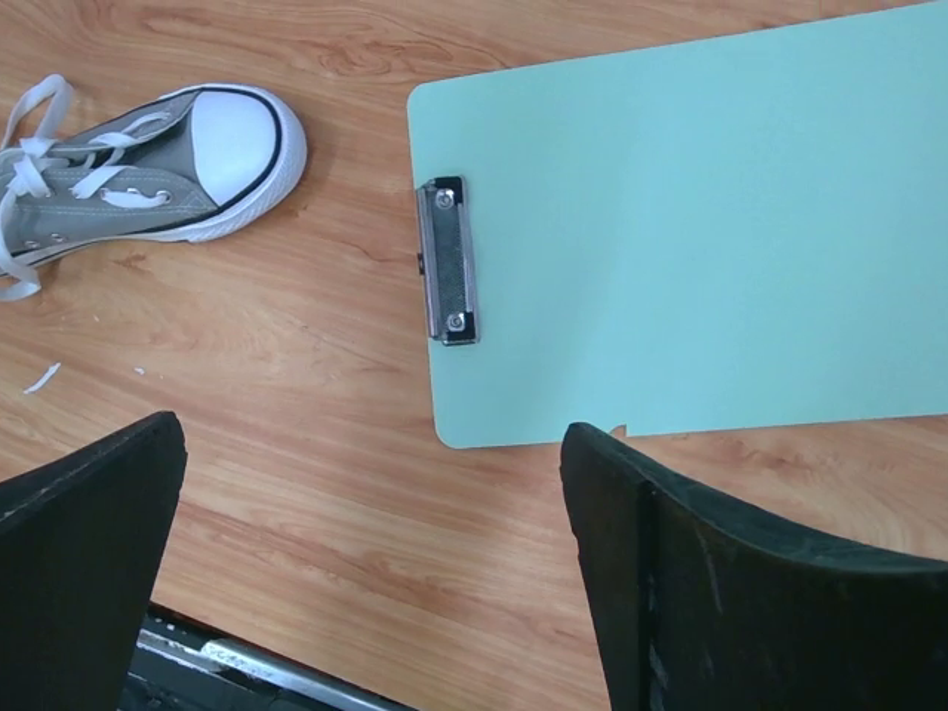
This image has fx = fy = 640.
Query: Splitting the image down the middle and listing items per half, on which half's list, left or right, does the shoe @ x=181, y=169 appear?
Result: left
Query: Is the shoe lost if only the right half of the frame is kept?
Result: yes
